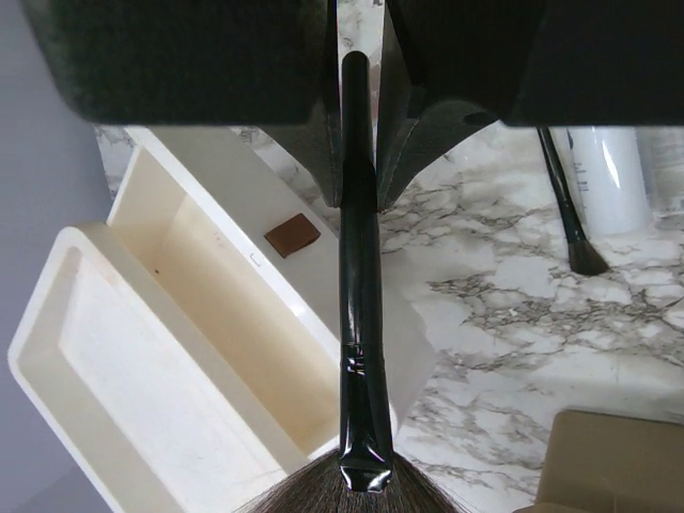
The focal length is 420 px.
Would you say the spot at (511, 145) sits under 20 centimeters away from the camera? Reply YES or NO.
NO
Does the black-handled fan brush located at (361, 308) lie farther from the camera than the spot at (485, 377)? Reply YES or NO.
NO
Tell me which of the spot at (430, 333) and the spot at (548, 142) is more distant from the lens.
the spot at (430, 333)
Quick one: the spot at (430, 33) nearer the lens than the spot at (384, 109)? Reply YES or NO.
YES
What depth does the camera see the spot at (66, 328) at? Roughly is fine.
about 39 centimeters
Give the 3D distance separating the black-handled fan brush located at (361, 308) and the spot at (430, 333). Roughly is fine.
about 36 centimeters
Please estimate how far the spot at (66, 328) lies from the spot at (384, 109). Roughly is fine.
about 41 centimeters
